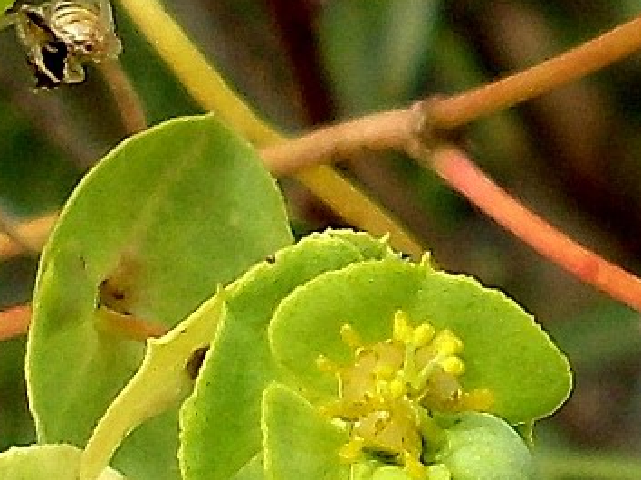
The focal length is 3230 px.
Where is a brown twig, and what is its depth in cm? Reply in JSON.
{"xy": [565, 62], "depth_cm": 10.3}
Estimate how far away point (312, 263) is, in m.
0.091
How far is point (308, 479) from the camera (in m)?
0.091
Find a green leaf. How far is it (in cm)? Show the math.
Pixel: (143, 276)
Edge pixels: (67, 442), (216, 120)
Apparent size = sqrt((216 - 67)**2 + (442 - 120)**2) = 355 px
True size ~ 1.1 cm
Distance from the camera = focal length * true size / apparent size = 3230 * 1.1 / 355 = 10.0 cm
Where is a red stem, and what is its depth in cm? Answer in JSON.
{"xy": [560, 243], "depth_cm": 10.0}
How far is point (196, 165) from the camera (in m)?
0.099
